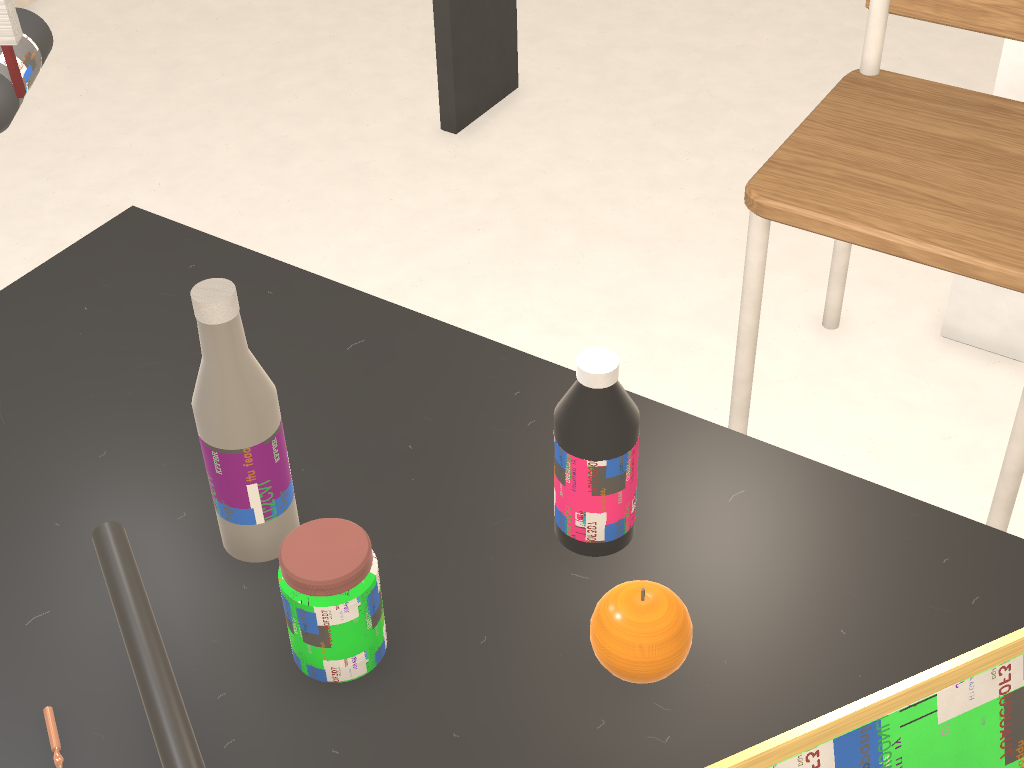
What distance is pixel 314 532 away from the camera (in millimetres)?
919

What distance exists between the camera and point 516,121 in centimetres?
285.1

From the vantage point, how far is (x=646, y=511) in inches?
42.24

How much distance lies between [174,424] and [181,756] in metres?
0.363

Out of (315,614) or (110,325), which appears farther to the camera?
(110,325)

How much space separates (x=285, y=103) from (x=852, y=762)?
249.1 cm

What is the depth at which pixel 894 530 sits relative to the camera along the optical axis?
41.36 inches

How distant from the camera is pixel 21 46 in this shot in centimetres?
133.0

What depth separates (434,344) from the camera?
124.4 centimetres

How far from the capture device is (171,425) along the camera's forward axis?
3.826 ft

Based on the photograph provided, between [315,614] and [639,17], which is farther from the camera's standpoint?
[639,17]

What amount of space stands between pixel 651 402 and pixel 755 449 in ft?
0.333

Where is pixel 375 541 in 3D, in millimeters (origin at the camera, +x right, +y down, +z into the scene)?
(-105, 121, 1055)

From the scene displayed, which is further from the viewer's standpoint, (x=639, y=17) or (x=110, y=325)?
(x=639, y=17)

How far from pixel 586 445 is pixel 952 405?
1314 mm

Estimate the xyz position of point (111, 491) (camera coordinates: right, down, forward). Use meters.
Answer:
(-0.322, 0.086, 1.105)

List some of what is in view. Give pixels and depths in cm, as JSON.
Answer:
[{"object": "jar", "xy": [332, 600], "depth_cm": 89.5}]

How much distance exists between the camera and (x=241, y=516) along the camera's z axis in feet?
3.313
